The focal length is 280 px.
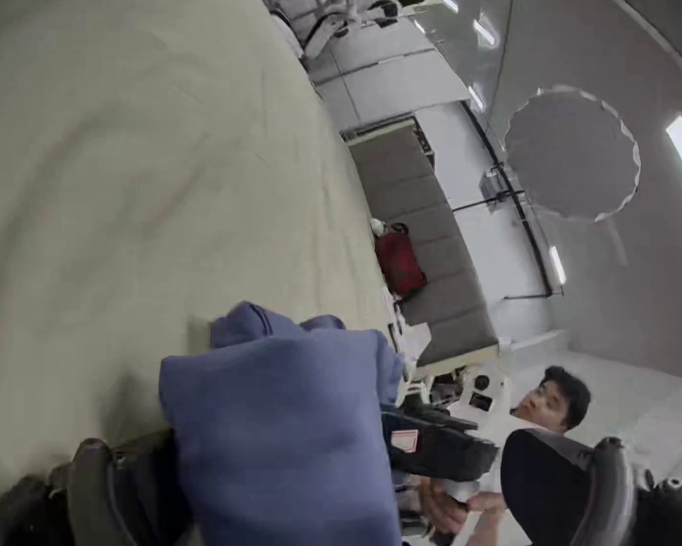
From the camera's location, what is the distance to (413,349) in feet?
3.152

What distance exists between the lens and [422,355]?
1024 mm

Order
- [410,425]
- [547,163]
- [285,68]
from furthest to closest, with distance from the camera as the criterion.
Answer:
[547,163]
[285,68]
[410,425]

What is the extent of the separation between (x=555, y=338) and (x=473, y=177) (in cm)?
457.4

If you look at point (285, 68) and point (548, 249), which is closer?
point (285, 68)

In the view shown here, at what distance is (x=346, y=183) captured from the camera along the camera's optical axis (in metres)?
0.801

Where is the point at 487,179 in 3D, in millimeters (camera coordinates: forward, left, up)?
(6393, -3832, 2564)

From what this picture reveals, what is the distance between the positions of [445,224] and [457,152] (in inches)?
262.73

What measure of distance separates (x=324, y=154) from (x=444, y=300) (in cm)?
73.3

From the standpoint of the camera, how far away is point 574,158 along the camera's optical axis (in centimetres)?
107.4

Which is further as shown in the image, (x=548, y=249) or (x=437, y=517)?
(x=548, y=249)

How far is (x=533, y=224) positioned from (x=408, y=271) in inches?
256.44

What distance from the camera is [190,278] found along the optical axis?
12.0 cm

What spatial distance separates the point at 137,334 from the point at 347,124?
3044mm

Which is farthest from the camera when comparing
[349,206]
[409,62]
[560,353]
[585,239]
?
[560,353]

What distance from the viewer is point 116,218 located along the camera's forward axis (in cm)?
8.5

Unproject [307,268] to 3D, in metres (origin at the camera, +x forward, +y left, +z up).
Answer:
(0.279, 0.034, 0.005)

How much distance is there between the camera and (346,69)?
2846mm

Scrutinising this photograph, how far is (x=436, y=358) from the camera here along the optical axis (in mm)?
1009

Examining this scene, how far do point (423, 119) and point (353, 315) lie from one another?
8.278 meters

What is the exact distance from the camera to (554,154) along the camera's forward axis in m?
1.154

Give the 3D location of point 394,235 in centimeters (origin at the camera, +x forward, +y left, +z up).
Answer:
(102.6, -20.0, 14.5)

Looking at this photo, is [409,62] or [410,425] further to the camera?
[409,62]
